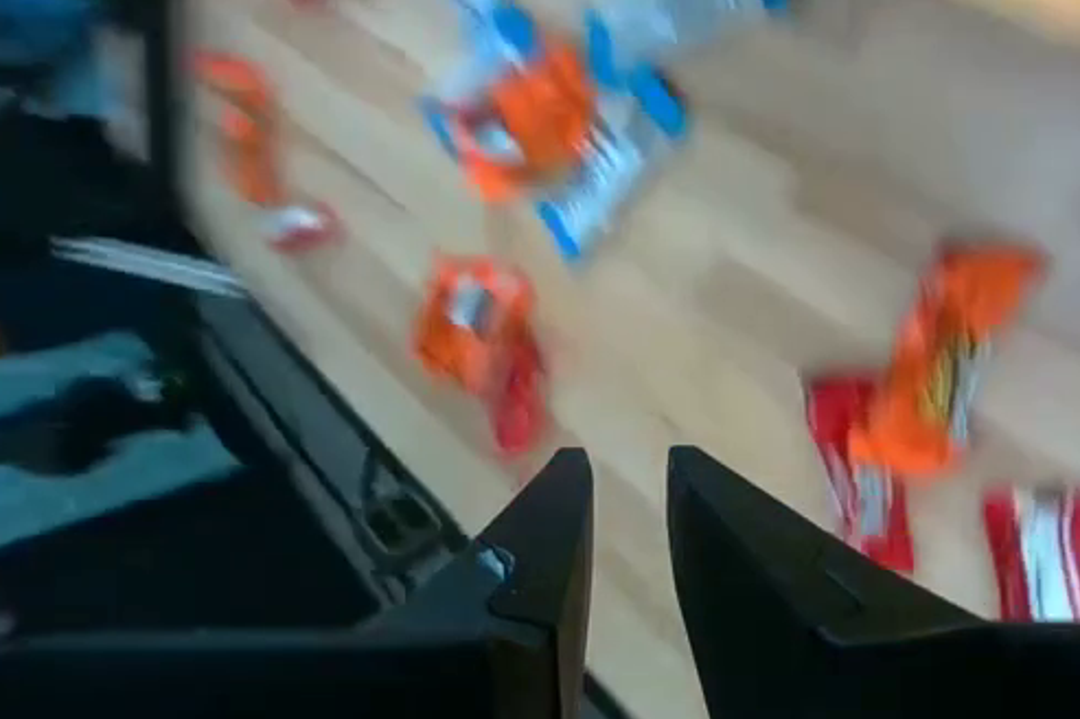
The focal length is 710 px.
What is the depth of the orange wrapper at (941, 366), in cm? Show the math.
Physical size ≈ 8.4 cm
Edges: (893, 469), (998, 245)
Apparent size = √((998 − 893)² + (469 − 245)²) = 247 px
Distance = focal length × physical size ÷ apparent size = 710 × 8.4 ÷ 247 = 24.1 cm
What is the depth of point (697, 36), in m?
0.256
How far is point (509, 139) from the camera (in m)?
0.325
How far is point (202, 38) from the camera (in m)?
0.483
